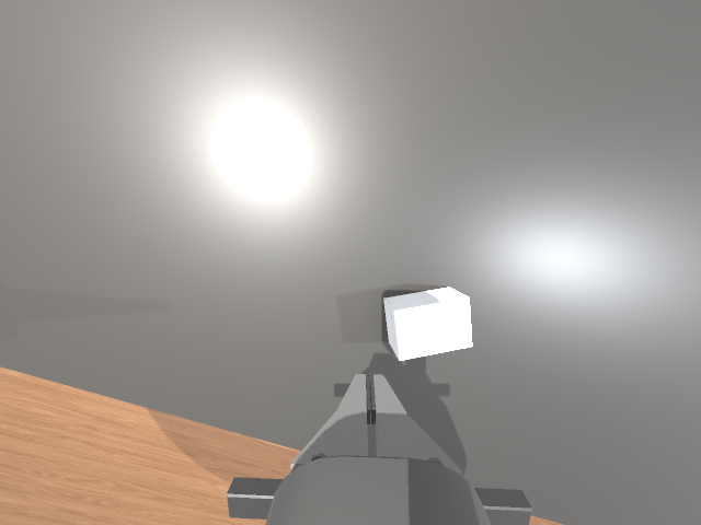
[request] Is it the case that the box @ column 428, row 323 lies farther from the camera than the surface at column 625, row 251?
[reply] No
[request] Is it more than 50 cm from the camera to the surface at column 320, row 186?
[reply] No
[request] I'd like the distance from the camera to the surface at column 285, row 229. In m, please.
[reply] Roughly 0.228 m
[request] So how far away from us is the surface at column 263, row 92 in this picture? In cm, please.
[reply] Roughly 20.8 cm
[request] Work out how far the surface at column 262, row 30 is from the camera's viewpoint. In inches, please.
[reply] Roughly 7.9 in
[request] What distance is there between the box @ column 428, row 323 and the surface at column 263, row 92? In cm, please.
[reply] Roughly 23.4 cm
